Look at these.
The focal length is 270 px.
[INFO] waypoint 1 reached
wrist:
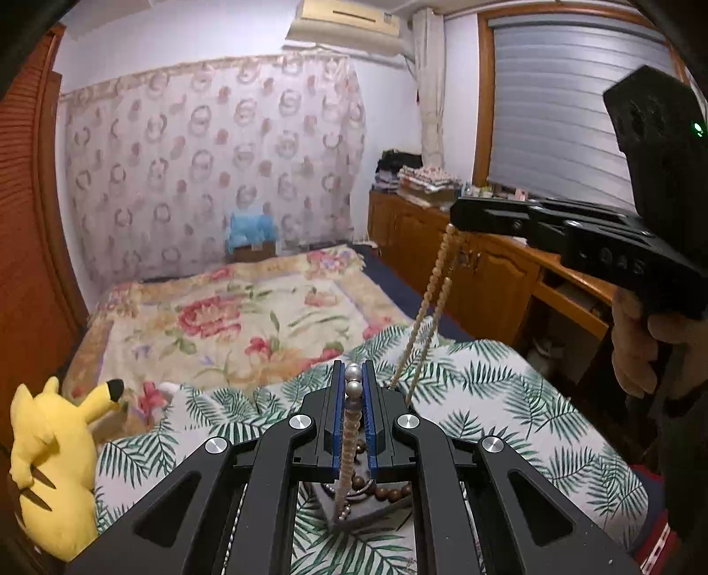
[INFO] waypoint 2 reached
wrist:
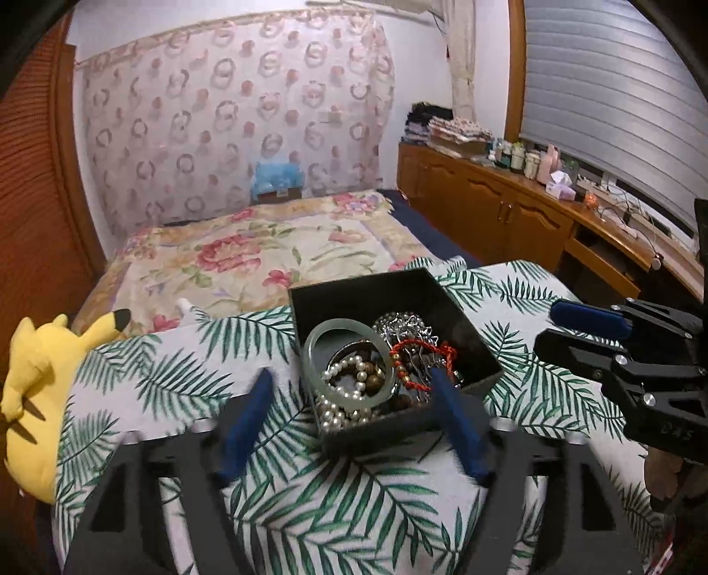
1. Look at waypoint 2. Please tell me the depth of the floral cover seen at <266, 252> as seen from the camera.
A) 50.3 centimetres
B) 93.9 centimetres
B
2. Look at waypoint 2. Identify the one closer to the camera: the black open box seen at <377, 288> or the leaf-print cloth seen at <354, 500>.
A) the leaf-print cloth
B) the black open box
A
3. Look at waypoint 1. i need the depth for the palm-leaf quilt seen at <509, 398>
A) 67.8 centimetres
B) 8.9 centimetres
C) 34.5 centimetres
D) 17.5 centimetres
C
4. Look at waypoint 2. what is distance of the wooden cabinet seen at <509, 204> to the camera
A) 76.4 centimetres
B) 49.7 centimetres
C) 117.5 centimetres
C
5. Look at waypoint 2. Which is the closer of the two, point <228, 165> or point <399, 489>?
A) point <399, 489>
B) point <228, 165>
A
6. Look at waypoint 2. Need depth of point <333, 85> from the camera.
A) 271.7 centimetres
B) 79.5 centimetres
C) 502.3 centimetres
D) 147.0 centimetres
D
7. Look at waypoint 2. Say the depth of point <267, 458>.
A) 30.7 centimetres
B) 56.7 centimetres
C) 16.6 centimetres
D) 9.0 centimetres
C
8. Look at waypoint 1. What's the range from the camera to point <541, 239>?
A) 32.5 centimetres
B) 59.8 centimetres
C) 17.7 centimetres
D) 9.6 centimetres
D
